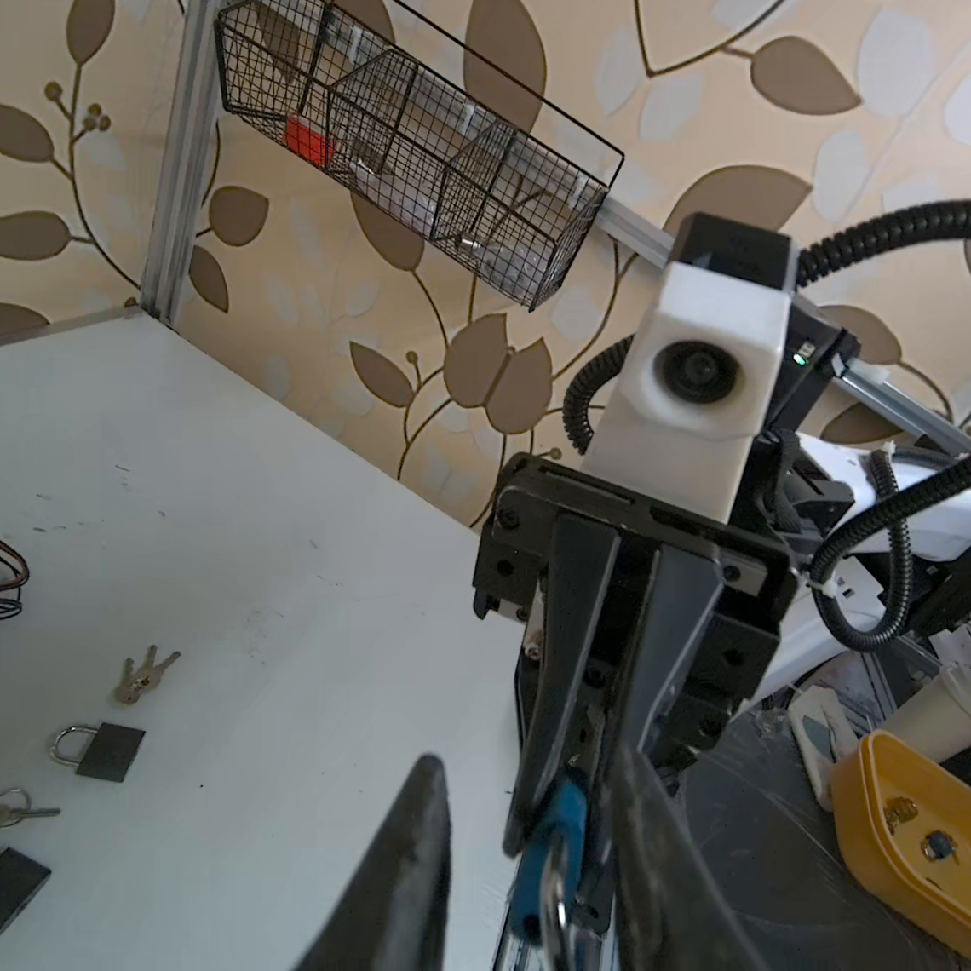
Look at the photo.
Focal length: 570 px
Q: When laying out callouts, which side of the dark padlock at (105,750), right or left, is nearer the gripper?
[A] right [B] left
A: [A] right
Q: In a vertically flipped version of this photo, is the dark padlock at (105,750) on the left or right?
[A] left [B] right
A: [A] left
Q: Would the ringed key at (11,812) be cut away before the middle if you cropped the photo bit by bit from its right side?
[A] yes [B] no
A: [B] no
